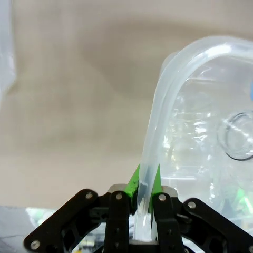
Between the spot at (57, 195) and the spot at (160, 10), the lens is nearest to the spot at (160, 10).
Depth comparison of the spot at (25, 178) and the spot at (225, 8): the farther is the spot at (25, 178).
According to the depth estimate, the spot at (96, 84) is 28.1 cm from the camera.
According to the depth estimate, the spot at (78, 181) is 36.7 cm from the camera.
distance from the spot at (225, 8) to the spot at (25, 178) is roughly 48.9 cm
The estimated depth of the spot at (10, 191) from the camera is 37.2 cm.
